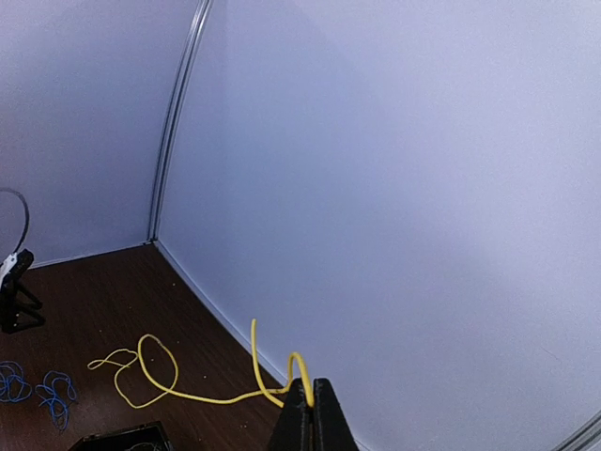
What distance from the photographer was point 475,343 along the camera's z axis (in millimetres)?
440

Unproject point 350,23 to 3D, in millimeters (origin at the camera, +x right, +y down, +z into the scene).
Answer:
(81, -355, 487)

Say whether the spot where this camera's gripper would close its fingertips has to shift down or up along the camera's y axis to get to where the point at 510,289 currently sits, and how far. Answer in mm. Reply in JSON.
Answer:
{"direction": "down", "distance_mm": 44}

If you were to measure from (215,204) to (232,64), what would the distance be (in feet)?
1.138

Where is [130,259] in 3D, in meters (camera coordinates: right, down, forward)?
(-0.522, 0.108, 0.850)

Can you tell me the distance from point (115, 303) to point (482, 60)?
91.6cm

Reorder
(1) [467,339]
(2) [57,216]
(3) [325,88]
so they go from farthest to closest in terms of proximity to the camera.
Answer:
(2) [57,216] > (3) [325,88] > (1) [467,339]

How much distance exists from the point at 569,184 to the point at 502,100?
0.152 m

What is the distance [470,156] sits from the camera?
0.416 meters

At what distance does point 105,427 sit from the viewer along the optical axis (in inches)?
16.65

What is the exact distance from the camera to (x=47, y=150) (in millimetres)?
591

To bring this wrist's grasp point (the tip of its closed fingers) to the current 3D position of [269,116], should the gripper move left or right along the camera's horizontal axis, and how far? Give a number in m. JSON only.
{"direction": "left", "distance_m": 0.074}

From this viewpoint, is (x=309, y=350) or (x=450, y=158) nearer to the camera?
(x=450, y=158)

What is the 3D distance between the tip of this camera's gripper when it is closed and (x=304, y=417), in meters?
0.022

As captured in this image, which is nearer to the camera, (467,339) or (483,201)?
(483,201)

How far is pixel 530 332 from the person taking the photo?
1.259 feet

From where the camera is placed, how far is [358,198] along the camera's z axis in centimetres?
54.0

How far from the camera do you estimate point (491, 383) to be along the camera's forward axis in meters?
0.425

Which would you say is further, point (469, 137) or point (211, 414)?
point (211, 414)

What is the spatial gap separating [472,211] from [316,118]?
1.041 feet

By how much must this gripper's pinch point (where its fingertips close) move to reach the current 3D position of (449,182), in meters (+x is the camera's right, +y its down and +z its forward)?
(0.214, -0.115, 0.349)

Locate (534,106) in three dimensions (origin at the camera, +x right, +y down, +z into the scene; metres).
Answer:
(0.319, -0.162, 0.342)

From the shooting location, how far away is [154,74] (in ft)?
2.379

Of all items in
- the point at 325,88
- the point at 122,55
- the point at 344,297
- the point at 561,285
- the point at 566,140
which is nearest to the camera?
the point at 566,140

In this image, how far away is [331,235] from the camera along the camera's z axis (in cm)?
58.3

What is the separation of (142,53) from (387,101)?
2.058ft

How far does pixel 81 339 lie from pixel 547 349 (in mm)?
896
